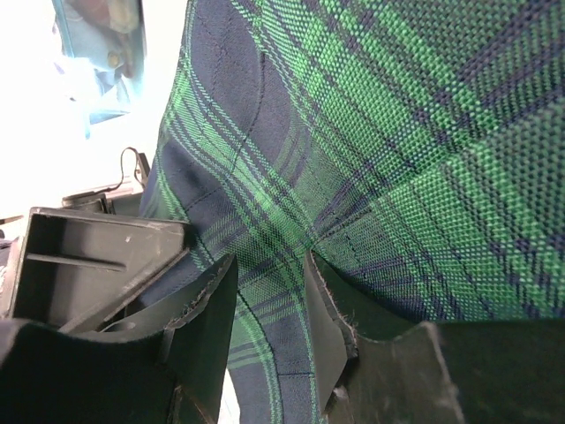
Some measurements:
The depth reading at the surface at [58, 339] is 37 mm.
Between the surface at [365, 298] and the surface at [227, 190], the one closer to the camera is the surface at [365, 298].
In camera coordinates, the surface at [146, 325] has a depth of 74 mm.
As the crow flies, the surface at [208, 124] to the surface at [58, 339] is 124 mm.
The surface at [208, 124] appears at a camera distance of 149 mm.
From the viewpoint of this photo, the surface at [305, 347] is 150 mm away.
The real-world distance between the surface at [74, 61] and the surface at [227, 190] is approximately 326 mm.
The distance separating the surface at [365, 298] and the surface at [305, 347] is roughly 68 mm.
